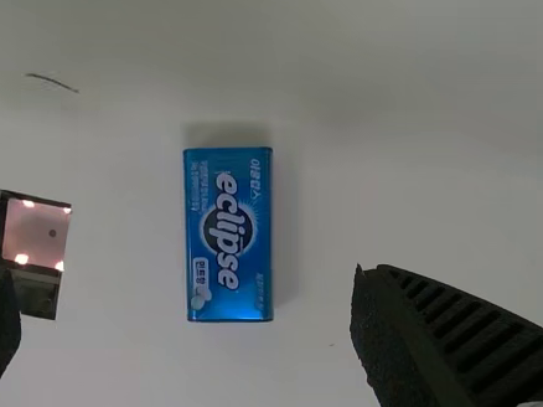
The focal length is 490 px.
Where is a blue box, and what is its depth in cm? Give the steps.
Pixel: (226, 180)
Endpoints: (227, 148), (229, 320)
Size in the image = √((229 - 227)² + (320 - 148)²) = 172 px
Real size ≈ 7.5 cm
Depth = focal length × real size / size in the image = 490 × 7.5 / 172 = 21.4 cm
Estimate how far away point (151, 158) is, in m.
0.234
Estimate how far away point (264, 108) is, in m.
0.228
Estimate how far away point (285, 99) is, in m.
0.226
